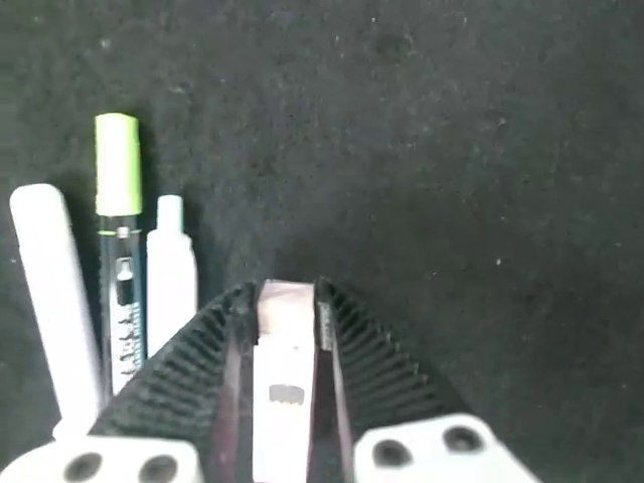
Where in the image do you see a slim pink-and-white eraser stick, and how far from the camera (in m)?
[283, 386], 0.123 m

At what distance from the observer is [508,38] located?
11.6 cm

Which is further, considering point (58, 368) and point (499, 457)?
point (58, 368)

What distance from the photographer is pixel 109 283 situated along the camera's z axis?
0.389 feet

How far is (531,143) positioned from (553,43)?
0.025m

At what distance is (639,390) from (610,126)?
83mm

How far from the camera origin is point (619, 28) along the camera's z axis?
116 mm

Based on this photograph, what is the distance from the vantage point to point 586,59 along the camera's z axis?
11.8cm

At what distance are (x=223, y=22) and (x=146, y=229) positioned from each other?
58 millimetres

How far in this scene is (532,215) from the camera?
12.8 cm

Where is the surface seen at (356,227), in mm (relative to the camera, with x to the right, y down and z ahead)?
(11, -2, 128)

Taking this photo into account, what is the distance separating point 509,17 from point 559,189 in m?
0.047

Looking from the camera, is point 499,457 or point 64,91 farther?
point 64,91

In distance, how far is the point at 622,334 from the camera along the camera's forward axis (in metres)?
0.137

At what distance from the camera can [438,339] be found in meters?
0.137

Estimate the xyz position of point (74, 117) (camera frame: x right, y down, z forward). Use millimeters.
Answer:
(-63, -31, 120)

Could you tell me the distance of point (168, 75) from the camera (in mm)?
118

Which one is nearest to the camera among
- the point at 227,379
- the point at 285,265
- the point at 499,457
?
the point at 499,457
